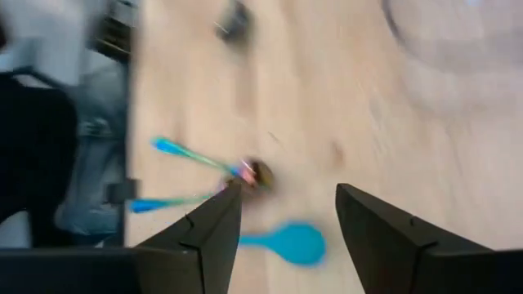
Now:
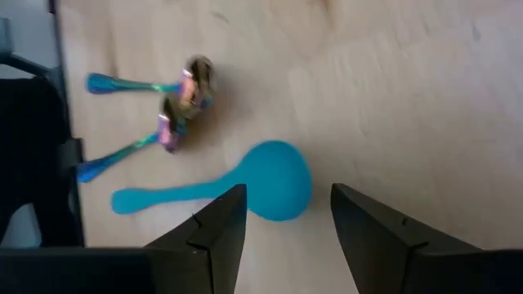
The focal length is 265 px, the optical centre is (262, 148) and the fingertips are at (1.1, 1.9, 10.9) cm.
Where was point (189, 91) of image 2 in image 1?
[249, 181]
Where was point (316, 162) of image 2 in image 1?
[330, 236]
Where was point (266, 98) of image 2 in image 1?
[297, 194]
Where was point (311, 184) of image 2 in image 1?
[325, 247]
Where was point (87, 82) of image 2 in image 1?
[156, 141]
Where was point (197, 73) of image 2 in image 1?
[259, 172]
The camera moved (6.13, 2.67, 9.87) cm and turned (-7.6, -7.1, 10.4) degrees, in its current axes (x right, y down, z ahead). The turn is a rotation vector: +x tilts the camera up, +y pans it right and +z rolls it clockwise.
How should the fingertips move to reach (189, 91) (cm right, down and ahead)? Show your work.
Match in image 1: (249, 181)
Lens distortion: small
Corrected for the turn = (249, 181) rotated by (7.6, 7.1, -10.4) degrees = (285, 145)
Disparity in x = 285 − 189 = 96 px
Pixels from centre = 285 − 262 = 23 px
Depth = (focal length × move right − pixels from centre × move ahead) ÷ disparity = (265 × 6.13 − 23 × 9.87) ÷ 96 = (1624.45 − 227.01) ÷ 96 = 1397.44 ÷ 96 = 14.6 cm
Right of the camera = (x − centre x) × depth ÷ focal length = (189 − 262) × 14.6 ÷ 265 = -4.0 cm
Down from the camera = (y − centre y) × depth ÷ focal length = (91 − 148) × 14.6 ÷ 265 = -3.1 cm
From the fingertips = (right, down, depth) − fingertips = (-4.0, -3.1, 14.6) − (1.1, 1.9, 10.9) = (-5.1, -5.0, 3.7) cm
Would closing now pinch that exact spot? no
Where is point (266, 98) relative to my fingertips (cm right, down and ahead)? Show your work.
Match in image 1: (297, 194)
Lens distortion: small
Corrected for the turn = (297, 194) rotated by (7.6, 7.1, -10.4) degrees = (335, 149)
Disparity in x = 335 − 266 = 69 px
Pixels from centre = 335 − 262 = 73 px
Depth = (focal length × move right − pixels from centre × move ahead) ÷ disparity = (265 × 6.13 − 73 × 9.87) ÷ 69 = (1624.45 − 720.51) ÷ 69 = 903.94 ÷ 69 = 13.1 cm
Right of the camera = (x − centre x) × depth ÷ focal length = (266 − 262) × 13.1 ÷ 265 = 0.2 cm
Down from the camera = (y − centre y) × depth ÷ focal length = (98 − 148) × 13.1 ÷ 265 = -2.5 cm
From the fingertips = (right, down, depth) − fingertips = (0.2, -2.5, 13.1) − (1.1, 1.9, 10.9) = (-0.9, -4.4, 2.2) cm
Would closing now pinch that exact spot? no
